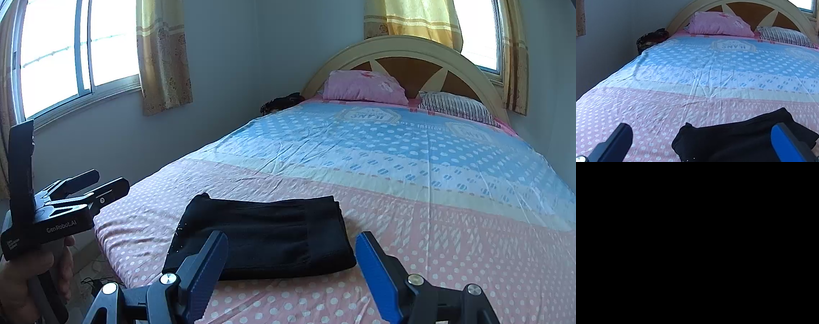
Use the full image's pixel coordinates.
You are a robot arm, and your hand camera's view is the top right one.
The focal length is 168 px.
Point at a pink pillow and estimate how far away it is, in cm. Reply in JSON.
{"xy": [719, 24], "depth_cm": 147.6}
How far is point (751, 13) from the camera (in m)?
1.80
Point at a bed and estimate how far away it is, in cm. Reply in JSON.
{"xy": [656, 109], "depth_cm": 44.1}
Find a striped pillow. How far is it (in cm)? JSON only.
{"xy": [785, 36], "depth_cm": 153.4}
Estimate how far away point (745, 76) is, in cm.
66.8
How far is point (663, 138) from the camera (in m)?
0.34
